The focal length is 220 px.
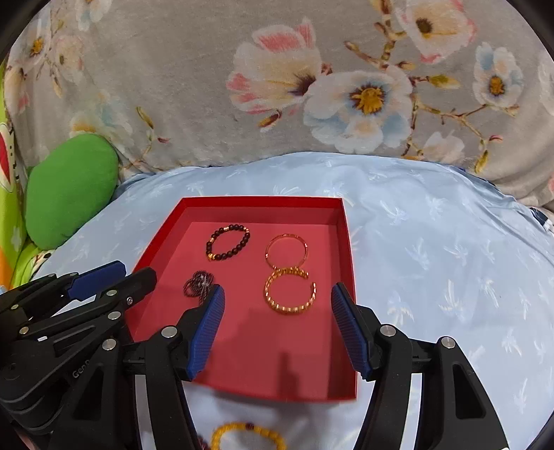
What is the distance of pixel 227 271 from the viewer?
26.7 centimetres

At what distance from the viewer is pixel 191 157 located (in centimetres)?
48.8

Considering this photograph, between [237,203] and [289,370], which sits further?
[237,203]

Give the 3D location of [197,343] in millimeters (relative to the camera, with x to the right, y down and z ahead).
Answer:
(-30, 44, 70)

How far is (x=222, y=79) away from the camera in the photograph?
334mm

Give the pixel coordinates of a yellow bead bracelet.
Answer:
(249,440)

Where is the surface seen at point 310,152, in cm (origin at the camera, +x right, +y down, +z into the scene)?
(7.2, -15.7, 45.1)

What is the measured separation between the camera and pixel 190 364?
2.36 inches

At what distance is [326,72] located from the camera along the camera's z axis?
0.308 meters

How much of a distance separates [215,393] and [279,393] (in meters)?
0.060

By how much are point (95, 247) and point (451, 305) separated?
57.7 centimetres

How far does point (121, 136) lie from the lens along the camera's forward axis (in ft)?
1.437

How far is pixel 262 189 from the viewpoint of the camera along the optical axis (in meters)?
0.371

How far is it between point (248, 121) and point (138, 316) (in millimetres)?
394

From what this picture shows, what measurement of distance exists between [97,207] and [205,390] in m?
0.509

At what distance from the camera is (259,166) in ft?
1.401

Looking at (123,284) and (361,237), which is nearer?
(123,284)

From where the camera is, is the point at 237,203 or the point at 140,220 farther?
the point at 140,220
